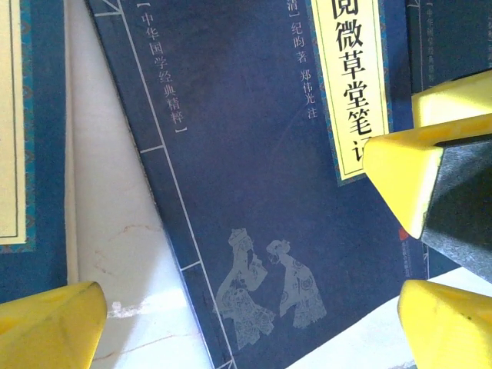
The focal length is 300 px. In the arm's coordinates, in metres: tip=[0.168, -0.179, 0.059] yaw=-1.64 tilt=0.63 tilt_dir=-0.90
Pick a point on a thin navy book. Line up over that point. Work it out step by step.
Thin navy book: pixel (253, 154)
Spot straight below the gripper: (209, 264)
Offset right in the image ≈ 0.019 m
Offset up in the image ≈ 0.046 m
Image right, in the arm's axes = (cos(yaw), sin(yaw)) = (cos(-1.64), sin(-1.64)) = (-0.069, -0.998)
Image up, in the arm's axes = (-sin(yaw), cos(yaw)) = (0.998, -0.069)
Move = offset right · image right + offset up · image up = 0.019 · (-0.069, -0.998) + 0.046 · (0.998, -0.069) = (0.045, -0.022) m
Target = tip + move = (0.168, -0.179) + (0.045, -0.022) = (0.213, -0.201) m
Distance to move = √(0.045² + (-0.022)²) = 0.050 m
Lined up already (within 0.02 m)? 0.050 ≥ 0.02, so no
